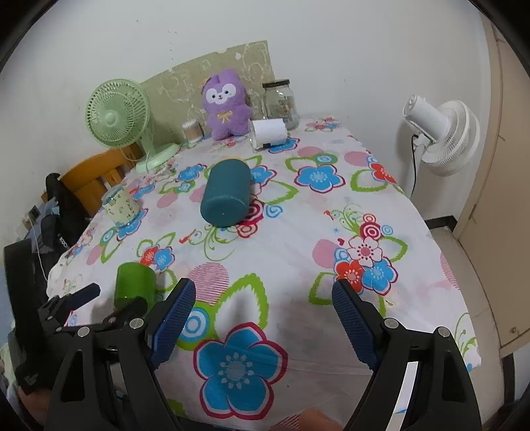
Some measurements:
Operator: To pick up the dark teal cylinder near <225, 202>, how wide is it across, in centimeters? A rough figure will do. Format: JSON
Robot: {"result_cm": 6}
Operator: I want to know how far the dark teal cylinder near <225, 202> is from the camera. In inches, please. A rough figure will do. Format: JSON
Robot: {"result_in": 10}
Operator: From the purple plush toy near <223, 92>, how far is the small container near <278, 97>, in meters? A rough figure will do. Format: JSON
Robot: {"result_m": 0.17}
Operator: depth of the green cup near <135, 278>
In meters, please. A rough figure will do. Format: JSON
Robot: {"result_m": 0.19}
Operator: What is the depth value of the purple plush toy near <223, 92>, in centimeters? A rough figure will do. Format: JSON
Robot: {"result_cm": 49}
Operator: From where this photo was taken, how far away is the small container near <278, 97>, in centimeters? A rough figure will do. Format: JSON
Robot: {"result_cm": 45}
